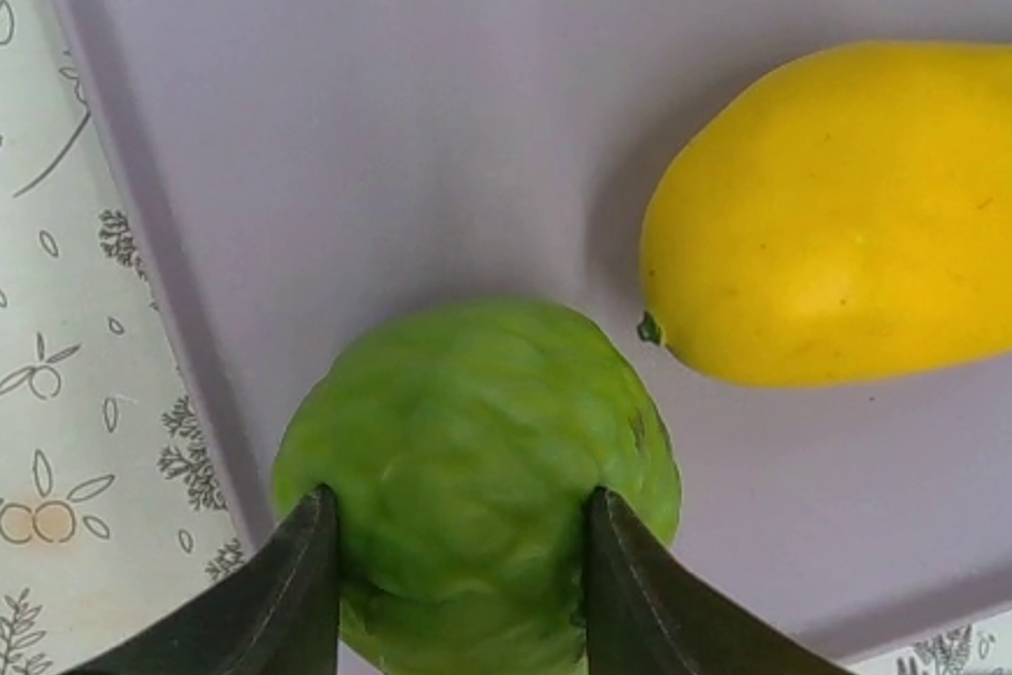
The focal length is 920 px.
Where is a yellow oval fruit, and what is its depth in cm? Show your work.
Location: (913, 203)
Edge pixels: (906, 42), (929, 370)
Apparent span = sqrt((929 - 906)**2 + (370 - 42)**2) = 329 px
Physical span ~ 6.1 cm
Depth = focal length * physical span / apparent span = 920 * 6.1 / 329 = 17.1 cm
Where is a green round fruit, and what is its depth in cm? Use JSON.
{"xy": [475, 410], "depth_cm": 14.1}
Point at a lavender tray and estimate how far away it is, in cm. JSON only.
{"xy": [503, 38], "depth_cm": 19.1}
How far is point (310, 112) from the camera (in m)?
0.189
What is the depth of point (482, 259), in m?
0.200
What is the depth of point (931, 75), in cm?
16.2
